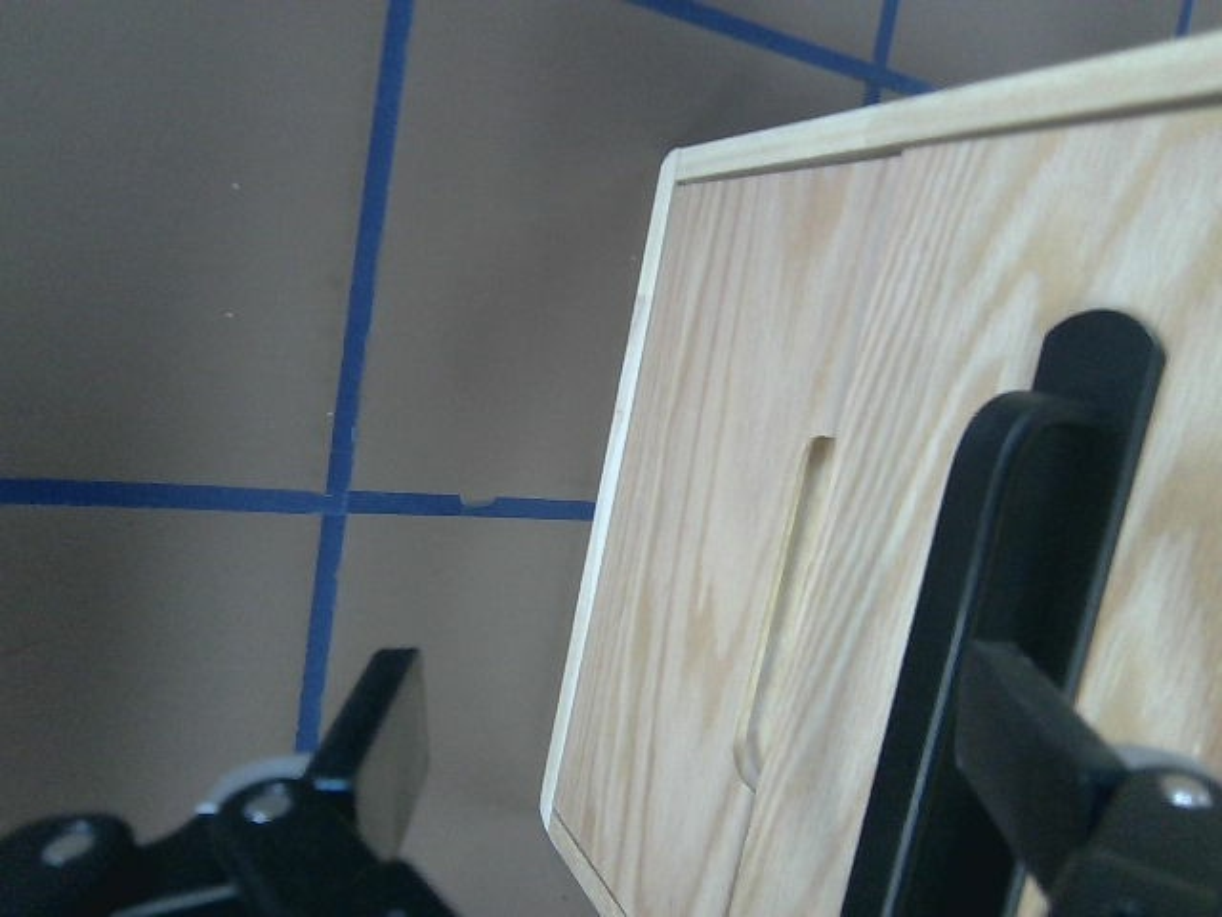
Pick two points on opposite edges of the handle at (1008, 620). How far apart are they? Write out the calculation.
Physical size ≈ 3.7 cm
Edge pixels: (918, 596), (1086, 641)
Apparent size = √((1086 - 918)² + (641 - 596)²) = 174 px
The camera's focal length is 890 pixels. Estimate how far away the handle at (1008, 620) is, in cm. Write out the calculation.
Depth = focal length × physical size / apparent size = 890 × 3.7 / 174 = 18.9 cm
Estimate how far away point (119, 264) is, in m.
0.33
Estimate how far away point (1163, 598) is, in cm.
19.0
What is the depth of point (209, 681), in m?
0.37
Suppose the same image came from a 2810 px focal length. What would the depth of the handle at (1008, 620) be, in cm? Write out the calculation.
Depth = focal length × physical size / apparent size = 2810 × 3.7 / 174 = 59.8 cm
